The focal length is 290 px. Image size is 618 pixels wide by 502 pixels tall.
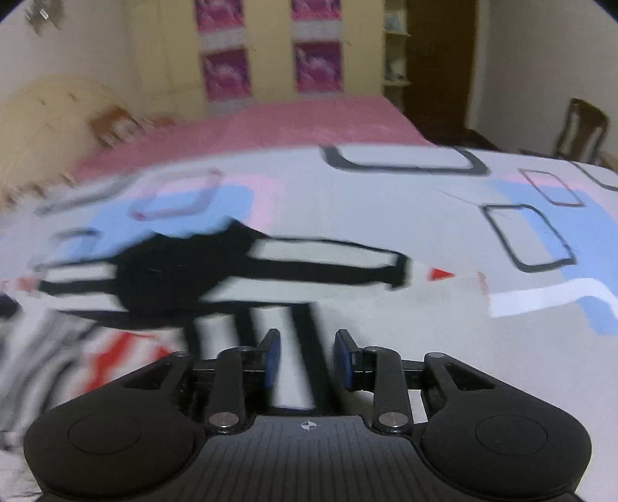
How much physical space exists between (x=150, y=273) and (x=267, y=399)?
165mm

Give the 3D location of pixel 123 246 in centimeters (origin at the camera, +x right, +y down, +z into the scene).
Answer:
(-21.1, -2.3, 27.5)

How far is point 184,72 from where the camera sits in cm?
178.6

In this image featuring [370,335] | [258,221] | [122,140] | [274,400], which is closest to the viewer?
[274,400]

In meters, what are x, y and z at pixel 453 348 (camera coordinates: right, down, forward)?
(0.094, 0.053, 0.168)

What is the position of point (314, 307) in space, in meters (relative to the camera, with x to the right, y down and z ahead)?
(0.002, 0.028, 0.194)

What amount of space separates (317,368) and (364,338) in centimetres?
3.5

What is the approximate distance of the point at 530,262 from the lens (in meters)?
0.228

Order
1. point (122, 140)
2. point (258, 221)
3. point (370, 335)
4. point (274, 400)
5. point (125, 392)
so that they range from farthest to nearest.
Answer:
point (122, 140)
point (258, 221)
point (370, 335)
point (274, 400)
point (125, 392)

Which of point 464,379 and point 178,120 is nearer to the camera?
point 464,379

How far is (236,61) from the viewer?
1794 mm

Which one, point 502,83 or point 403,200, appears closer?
point 403,200

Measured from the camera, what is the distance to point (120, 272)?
0.240 meters

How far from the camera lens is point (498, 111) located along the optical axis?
2.085 meters

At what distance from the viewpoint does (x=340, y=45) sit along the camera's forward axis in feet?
5.777

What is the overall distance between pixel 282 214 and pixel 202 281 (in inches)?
4.45

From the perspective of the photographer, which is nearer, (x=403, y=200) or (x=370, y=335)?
(x=370, y=335)

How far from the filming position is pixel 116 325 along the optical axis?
0.645 feet

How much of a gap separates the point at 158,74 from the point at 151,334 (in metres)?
2.544

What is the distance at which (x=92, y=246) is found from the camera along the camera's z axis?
0.921 feet

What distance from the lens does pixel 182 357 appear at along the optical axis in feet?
0.280

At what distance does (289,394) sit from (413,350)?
0.266ft

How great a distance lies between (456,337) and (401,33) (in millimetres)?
2771
